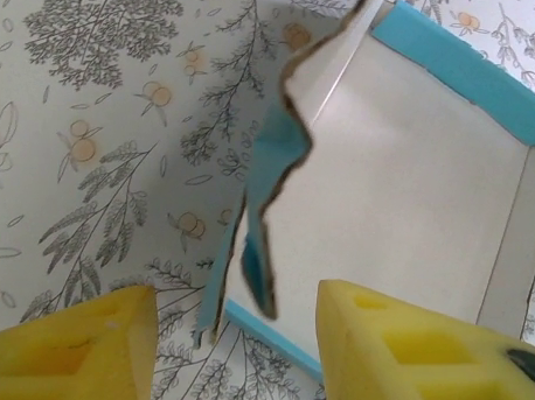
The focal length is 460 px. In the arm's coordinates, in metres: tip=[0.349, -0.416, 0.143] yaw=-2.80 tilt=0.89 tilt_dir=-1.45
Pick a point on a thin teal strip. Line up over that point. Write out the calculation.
Thin teal strip: at (405, 30)
Going straight down, the gripper lands at: (168, 321)
Offset right in the image: about 0.133 m
Offset up in the image: about 0.161 m
Image right, in the arm's axes = (cos(yaw), sin(yaw)) = (cos(-2.80), sin(-2.80)) = (-0.942, -0.335)
Image up, in the arm's axes = (-sin(yaw), cos(yaw)) = (0.335, -0.942)
Move = offset right * image right + offset up * image up = 0.133 * (-0.942, -0.335) + 0.161 * (0.335, -0.942) = (-0.071, -0.196) m
New position = tip + move = (0.349, -0.416) + (-0.071, -0.196) = (0.278, -0.612) m
Length of the move = sqrt((-0.071)^2 + (-0.196)^2) = 0.208 m
Lined up before the move (within 0.02 m)? 0.208 >= 0.02, so no
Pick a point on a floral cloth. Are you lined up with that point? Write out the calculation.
Floral cloth: at (76, 27)
Going straight down, the gripper lands at: (168, 321)
Offset right in the image: about -0.055 m
Offset up in the image: about 0.142 m
Image right, in the arm's axes = (cos(yaw), sin(yaw)) = (cos(-2.80), sin(-2.80)) = (-0.942, -0.335)
Image up, in the arm's axes = (-sin(yaw), cos(yaw)) = (0.335, -0.942)
Move = offset right * image right + offset up * image up = -0.055 * (-0.942, -0.335) + 0.142 * (0.335, -0.942) = (0.099, -0.115) m
New position = tip + move = (0.349, -0.416) + (0.099, -0.115) = (0.448, -0.531) m
Length of the move = sqrt(0.099^2 + (-0.115)^2) = 0.152 m
Lined up (within 0.02 m)? 0.152 >= 0.02, so no
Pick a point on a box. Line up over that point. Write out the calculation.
Box: at (418, 200)
Going straight down, the gripper lands at: (168, 321)
Offset right in the image: about 0.139 m
Offset up in the image: about 0.063 m
Image right, in the arm's axes = (cos(yaw), sin(yaw)) = (cos(-2.80), sin(-2.80)) = (-0.942, -0.335)
Image up, in the arm's axes = (-sin(yaw), cos(yaw)) = (0.335, -0.942)
Move = offset right * image right + offset up * image up = 0.139 * (-0.942, -0.335) + 0.063 * (0.335, -0.942) = (-0.110, -0.106) m
New position = tip + move = (0.349, -0.416) + (-0.110, -0.106) = (0.239, -0.522) m
Length of the move = sqrt((-0.110)^2 + (-0.106)^2) = 0.153 m
Lined up before the move (within 0.02 m)? 0.153 >= 0.02, so no
